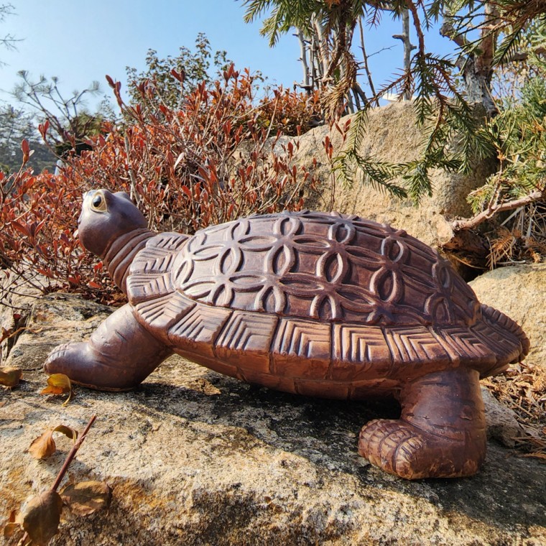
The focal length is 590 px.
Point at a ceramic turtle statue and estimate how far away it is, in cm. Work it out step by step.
Location: (303, 322)
Edges: (80, 240), (501, 369)
Size in the image = √((501 - 80)² + (369 - 240)²) = 440 px
Actual size ≈ 36.0 cm
Depth = focal length × actual size / size in the image = 590 × 36.0 / 440 = 48.3 cm
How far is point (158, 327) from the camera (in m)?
0.48
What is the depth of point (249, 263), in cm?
50.0
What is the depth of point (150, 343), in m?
0.51
